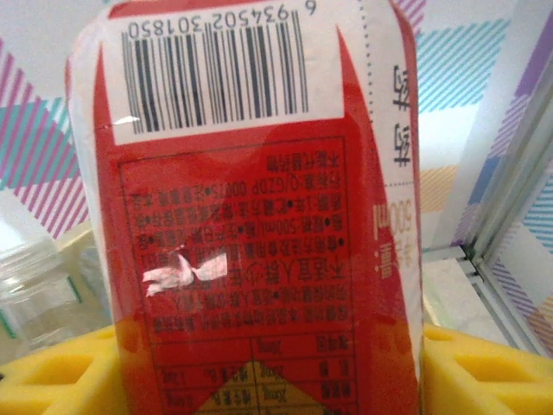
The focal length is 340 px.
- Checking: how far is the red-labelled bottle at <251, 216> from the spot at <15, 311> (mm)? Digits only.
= 215
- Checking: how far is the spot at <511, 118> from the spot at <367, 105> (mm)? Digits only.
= 449
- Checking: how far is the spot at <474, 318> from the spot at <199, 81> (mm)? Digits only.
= 537
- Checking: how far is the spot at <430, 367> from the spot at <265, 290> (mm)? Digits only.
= 38
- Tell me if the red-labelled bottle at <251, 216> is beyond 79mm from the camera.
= No.
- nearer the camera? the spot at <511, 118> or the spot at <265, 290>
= spot at <265, 290>
